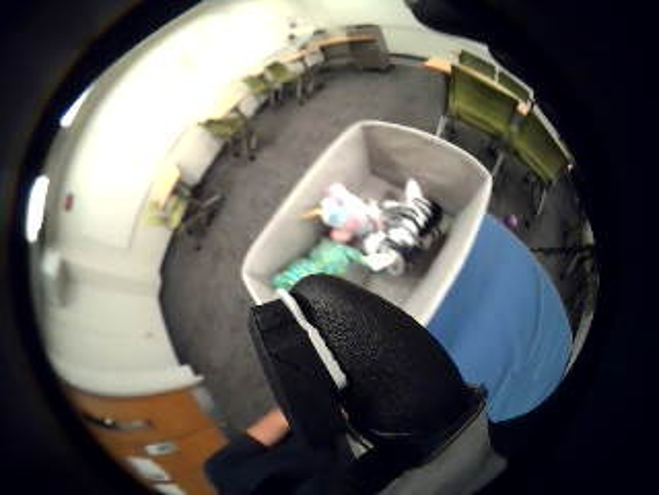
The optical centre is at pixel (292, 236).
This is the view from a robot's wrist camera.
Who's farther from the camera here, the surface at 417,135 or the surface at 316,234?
the surface at 316,234
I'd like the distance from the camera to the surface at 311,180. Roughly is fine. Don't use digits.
twenty-six centimetres
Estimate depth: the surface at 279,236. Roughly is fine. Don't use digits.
twenty-eight centimetres
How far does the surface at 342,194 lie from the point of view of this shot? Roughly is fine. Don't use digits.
twenty-seven centimetres
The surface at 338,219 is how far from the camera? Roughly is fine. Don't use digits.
twenty-six centimetres
